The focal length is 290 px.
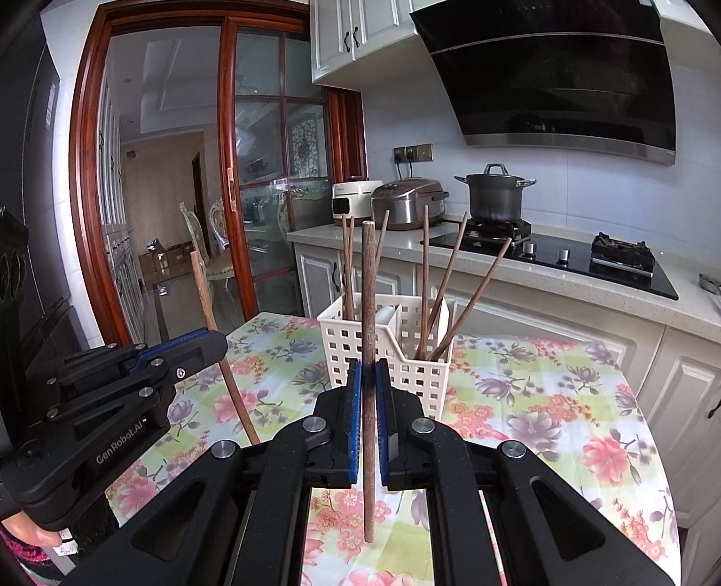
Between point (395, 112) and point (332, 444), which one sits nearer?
point (332, 444)

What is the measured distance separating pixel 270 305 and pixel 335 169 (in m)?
0.902

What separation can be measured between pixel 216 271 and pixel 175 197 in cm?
348.4

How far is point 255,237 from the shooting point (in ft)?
4.856

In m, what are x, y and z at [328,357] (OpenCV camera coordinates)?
(-0.038, 0.077, 0.340)

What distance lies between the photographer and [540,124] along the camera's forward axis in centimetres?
77.9

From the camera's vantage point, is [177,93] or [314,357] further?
[177,93]

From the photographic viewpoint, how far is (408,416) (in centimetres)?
8.6

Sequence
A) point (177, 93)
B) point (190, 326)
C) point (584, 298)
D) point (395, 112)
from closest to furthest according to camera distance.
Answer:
1. point (584, 298)
2. point (395, 112)
3. point (190, 326)
4. point (177, 93)

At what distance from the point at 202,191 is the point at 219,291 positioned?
2652 mm

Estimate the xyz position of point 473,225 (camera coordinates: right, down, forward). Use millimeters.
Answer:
(380, -231, 915)

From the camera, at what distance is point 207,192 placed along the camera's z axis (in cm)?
426.8

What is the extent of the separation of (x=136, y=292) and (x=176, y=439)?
309.4 cm

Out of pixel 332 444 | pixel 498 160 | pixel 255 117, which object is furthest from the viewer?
pixel 255 117

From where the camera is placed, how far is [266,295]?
1.603 m

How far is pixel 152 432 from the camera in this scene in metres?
0.084

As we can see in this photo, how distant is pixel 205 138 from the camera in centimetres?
391.8

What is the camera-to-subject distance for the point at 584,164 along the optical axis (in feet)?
2.594

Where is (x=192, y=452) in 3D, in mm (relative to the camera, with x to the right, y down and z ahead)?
(-226, 211, 298)

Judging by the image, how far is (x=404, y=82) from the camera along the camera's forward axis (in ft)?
4.133

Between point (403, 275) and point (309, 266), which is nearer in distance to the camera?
point (403, 275)

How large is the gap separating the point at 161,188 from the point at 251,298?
15.370 ft

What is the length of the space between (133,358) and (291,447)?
0.392 feet
